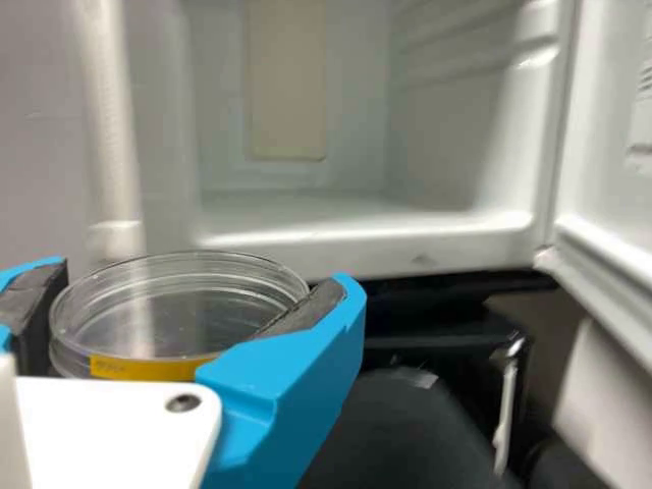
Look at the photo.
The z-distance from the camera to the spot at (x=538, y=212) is 14.6 in.
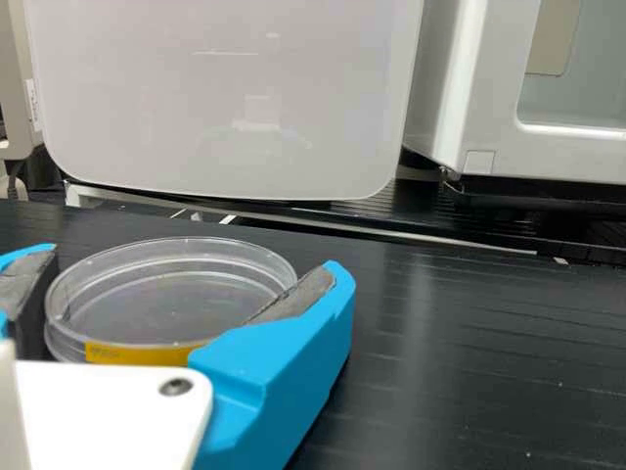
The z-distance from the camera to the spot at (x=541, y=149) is 11.9 in.
